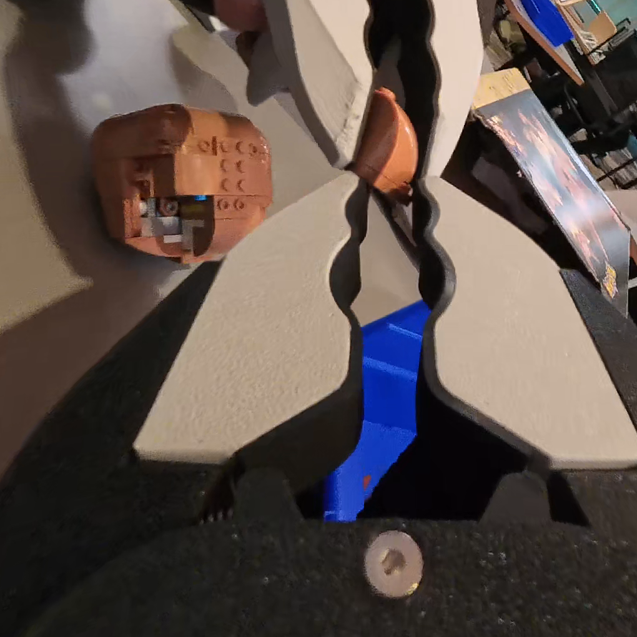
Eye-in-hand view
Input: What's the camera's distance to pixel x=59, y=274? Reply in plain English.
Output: Looks like 8.5 in.
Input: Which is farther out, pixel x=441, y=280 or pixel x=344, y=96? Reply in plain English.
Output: Pixel x=344, y=96 is more distant.
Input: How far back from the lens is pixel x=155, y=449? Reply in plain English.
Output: That's 2.8 in.
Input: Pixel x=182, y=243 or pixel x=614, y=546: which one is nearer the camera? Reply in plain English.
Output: It looks like pixel x=614, y=546 is nearer.
